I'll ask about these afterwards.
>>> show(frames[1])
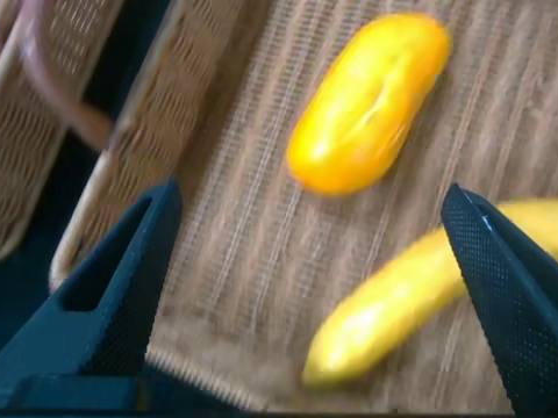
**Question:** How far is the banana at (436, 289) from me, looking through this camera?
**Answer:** 18.7 cm

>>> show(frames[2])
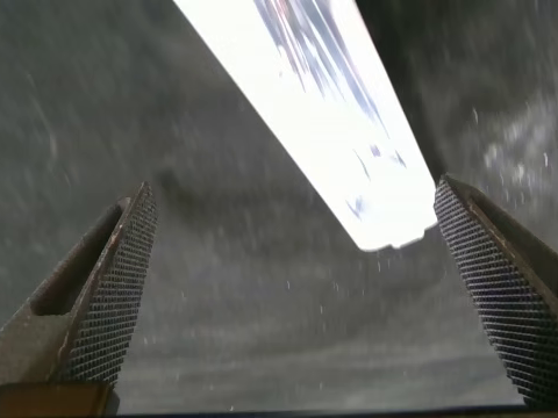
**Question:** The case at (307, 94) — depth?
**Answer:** 11.0 cm

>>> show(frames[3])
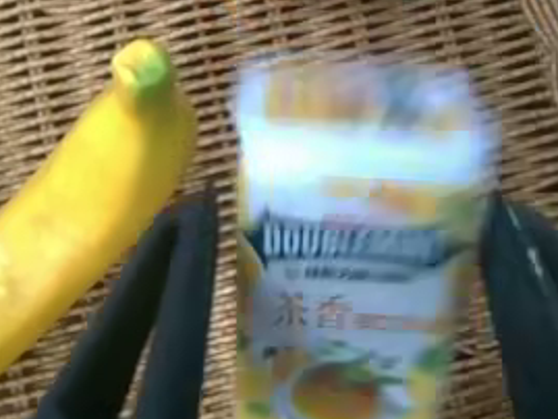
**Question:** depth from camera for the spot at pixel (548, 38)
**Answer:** 23.6 cm

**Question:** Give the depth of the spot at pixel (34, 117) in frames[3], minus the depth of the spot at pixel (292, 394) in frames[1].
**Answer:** 5.9 cm

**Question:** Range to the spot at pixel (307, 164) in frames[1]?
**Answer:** 21.1 cm

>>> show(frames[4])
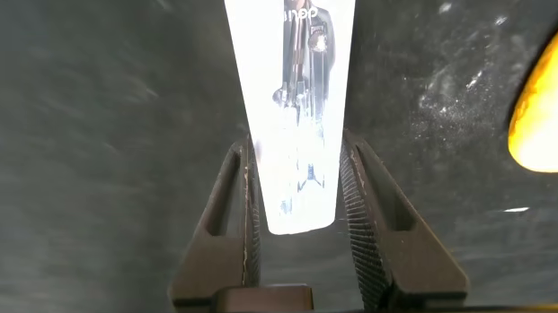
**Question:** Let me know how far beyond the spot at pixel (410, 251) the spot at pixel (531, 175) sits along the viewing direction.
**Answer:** 16.8 cm

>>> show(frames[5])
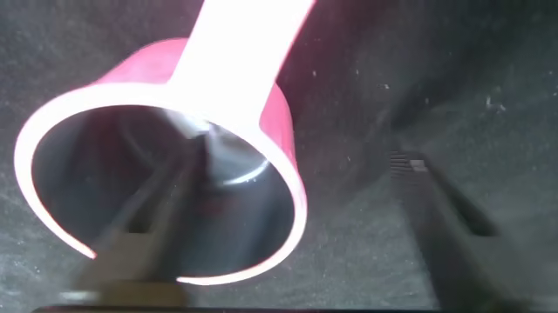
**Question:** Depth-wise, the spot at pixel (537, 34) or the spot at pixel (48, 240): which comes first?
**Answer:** The spot at pixel (537, 34)

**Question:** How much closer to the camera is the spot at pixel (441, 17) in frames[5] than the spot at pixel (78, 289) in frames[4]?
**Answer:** 18.4 cm

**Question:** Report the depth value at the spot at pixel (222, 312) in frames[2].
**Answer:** 20.1 cm

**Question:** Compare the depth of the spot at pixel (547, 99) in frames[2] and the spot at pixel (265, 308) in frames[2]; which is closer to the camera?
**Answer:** The spot at pixel (547, 99) in frames[2]

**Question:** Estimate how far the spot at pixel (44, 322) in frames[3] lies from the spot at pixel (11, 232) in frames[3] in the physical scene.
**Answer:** 2.8 cm

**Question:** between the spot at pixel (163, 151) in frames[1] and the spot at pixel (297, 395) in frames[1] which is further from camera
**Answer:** The spot at pixel (163, 151) in frames[1]

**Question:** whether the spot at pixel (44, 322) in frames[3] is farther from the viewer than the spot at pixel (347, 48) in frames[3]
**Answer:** No

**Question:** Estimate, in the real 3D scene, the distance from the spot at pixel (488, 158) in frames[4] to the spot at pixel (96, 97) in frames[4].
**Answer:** 28.5 cm

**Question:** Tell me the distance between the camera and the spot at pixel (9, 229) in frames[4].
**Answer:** 23.3 cm

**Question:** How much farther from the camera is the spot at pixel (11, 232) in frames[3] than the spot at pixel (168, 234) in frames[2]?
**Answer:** 4.1 cm

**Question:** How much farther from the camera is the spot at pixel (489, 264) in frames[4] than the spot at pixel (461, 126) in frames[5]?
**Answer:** 17.7 cm

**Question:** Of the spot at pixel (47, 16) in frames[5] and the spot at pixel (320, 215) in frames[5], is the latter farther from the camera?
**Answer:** Yes

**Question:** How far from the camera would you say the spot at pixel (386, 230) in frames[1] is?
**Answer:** 23.7 cm

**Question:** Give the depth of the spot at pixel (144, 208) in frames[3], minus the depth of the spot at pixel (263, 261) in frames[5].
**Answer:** 9.2 cm

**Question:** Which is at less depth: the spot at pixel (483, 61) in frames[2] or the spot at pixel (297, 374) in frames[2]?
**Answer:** The spot at pixel (483, 61) in frames[2]

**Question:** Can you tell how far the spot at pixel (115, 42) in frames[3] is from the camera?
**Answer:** 25.0 cm

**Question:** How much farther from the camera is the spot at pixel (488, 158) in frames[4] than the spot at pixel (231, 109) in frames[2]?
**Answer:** 10.9 cm

